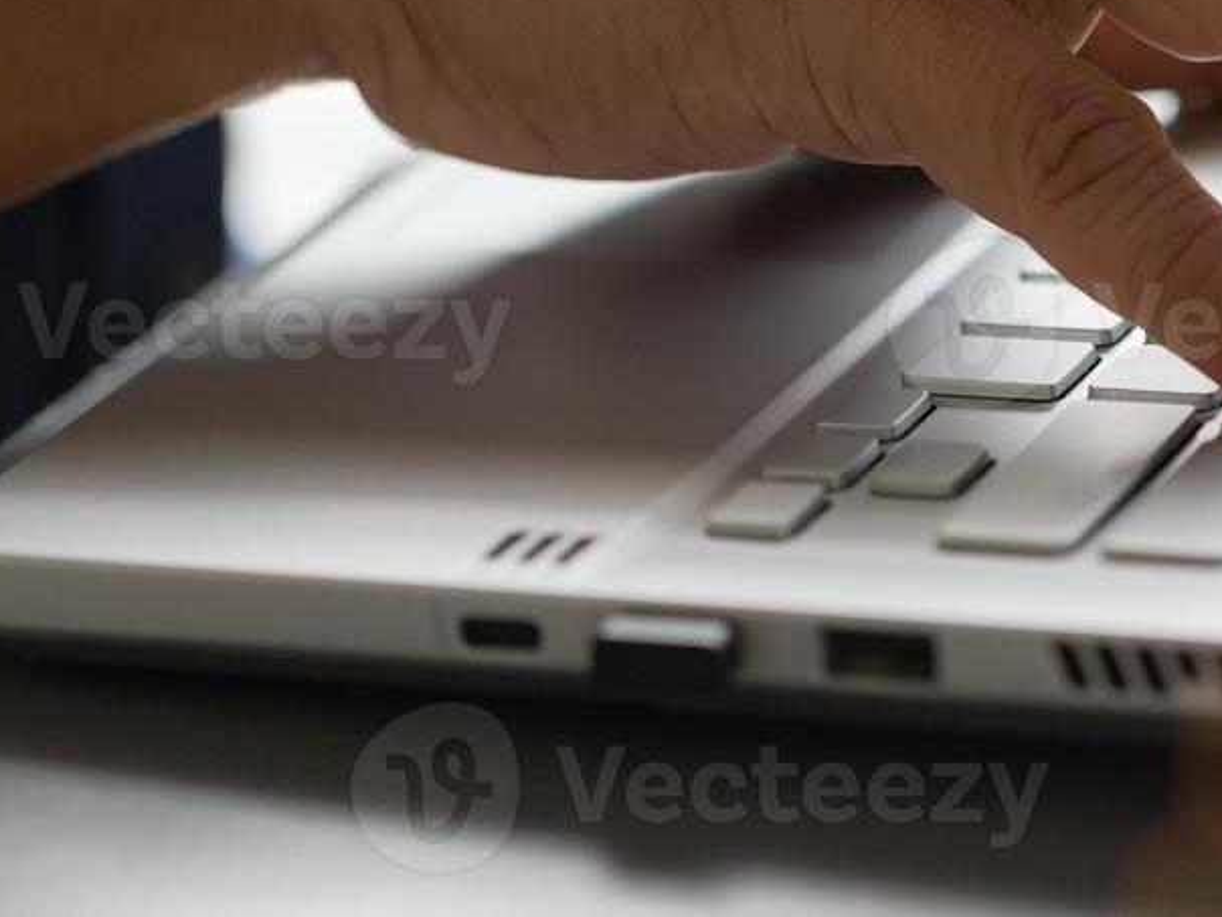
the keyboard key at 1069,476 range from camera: 18 inches
